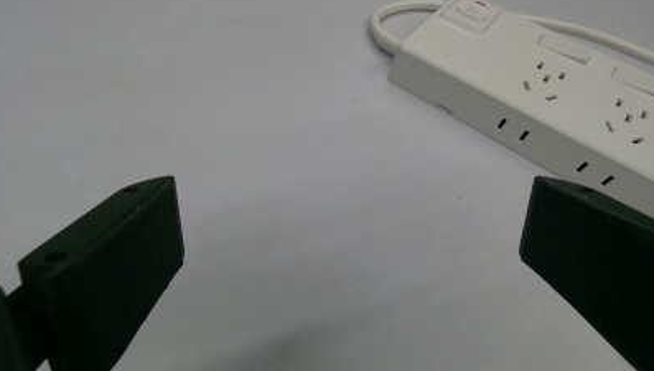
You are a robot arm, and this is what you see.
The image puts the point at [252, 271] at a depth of 148 mm.
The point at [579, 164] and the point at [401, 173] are 90 mm apart.
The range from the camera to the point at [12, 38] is 211 mm.
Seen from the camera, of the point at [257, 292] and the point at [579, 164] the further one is the point at [579, 164].
